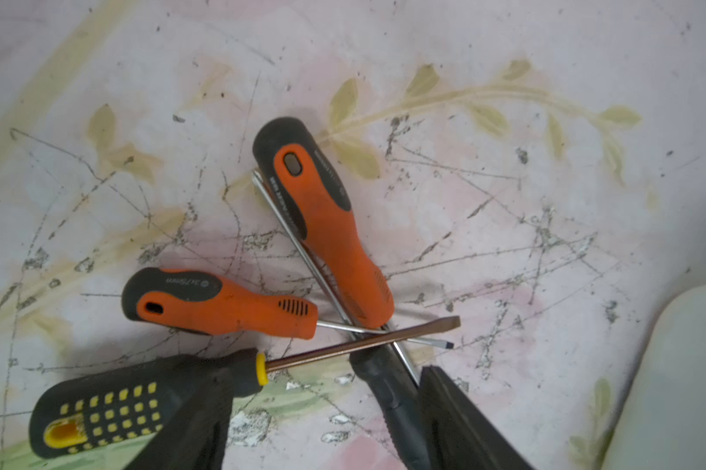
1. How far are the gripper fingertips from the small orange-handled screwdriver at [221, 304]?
about 5.7 cm
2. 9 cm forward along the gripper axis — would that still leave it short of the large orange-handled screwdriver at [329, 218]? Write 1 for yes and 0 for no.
0
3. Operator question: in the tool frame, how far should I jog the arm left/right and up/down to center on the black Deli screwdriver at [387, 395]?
right 3.1 cm and down 4.9 cm
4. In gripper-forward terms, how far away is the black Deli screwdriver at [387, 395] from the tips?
about 2.9 cm
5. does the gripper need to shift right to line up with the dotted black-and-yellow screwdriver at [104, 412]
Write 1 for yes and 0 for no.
0
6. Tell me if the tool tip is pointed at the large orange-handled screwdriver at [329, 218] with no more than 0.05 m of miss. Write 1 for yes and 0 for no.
1
